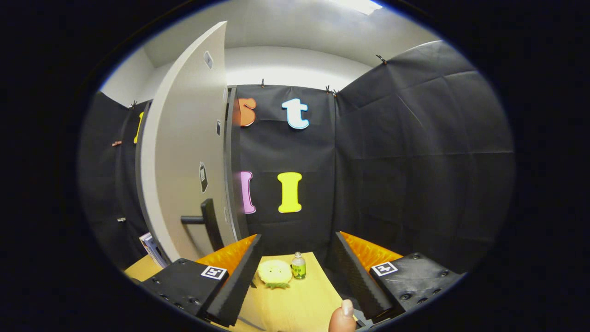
Query: Distance of the spot at pixel (x=302, y=242) relative to the small green bottle near (x=298, y=266), in centimetres?
Result: Close to 49.3 cm.
Query: From where this photo was taken, how far away is the small green bottle near (x=298, y=266), in centimetres?
Result: Depth: 54.3 cm.
Query: i need the depth for the spot at pixel (x=283, y=113)
Answer in centimetres.
Result: Roughly 92.7 cm from the viewpoint.
Query: Q: distance between the spot at pixel (x=401, y=124) and the spot at pixel (x=281, y=215), in centimetres?
Result: Looks like 92.3 cm.
Query: How much distance separates the camera from the spot at pixel (x=401, y=124), in centimetres?
Result: 52.5 cm, roughly.
Query: Depth comparison between the spot at pixel (x=258, y=99) and the spot at pixel (x=302, y=242): which is farther?
Result: It would be the spot at pixel (x=302, y=242).
Query: How far off is the spot at pixel (x=281, y=215) from whoever took this picture, in centimetres?
Result: 97.6 cm from the camera.
Query: Tell me how far into the scene the spot at pixel (x=304, y=156) sits, measured from the camera. Answer in centimetres.
Result: Roughly 98.0 cm from the viewpoint.
